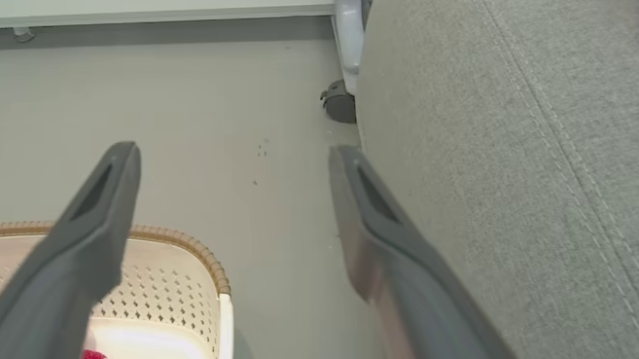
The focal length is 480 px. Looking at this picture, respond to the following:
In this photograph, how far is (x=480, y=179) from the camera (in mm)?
275

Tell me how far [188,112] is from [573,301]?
1.925 ft

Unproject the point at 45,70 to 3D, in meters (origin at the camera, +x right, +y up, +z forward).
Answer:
(-0.477, 0.186, 0.746)

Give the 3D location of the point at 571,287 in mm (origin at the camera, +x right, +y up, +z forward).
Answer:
(98, -42, 221)

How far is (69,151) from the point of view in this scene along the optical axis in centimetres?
64.2

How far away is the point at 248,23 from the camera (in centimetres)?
84.9

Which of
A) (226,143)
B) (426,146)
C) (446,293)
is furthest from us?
(226,143)

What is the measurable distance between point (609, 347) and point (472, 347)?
0.530 ft

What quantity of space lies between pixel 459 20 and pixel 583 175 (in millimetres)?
140

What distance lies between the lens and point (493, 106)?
11.11 inches

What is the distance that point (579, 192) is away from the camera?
0.234 m

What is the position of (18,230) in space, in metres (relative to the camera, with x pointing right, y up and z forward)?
(-0.264, -0.048, 0.386)

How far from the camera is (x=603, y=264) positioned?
0.216 meters

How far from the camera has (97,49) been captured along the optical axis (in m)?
0.791

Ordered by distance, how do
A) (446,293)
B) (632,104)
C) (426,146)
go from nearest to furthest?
1. (446,293)
2. (632,104)
3. (426,146)

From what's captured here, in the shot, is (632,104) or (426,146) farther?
(426,146)

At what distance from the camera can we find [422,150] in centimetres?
33.2

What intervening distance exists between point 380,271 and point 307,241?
0.500m

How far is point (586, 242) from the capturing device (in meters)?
0.223

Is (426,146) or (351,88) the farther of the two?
(351,88)

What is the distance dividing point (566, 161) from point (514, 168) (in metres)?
0.023

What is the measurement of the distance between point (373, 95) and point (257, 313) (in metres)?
0.258

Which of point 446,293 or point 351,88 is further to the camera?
point 351,88
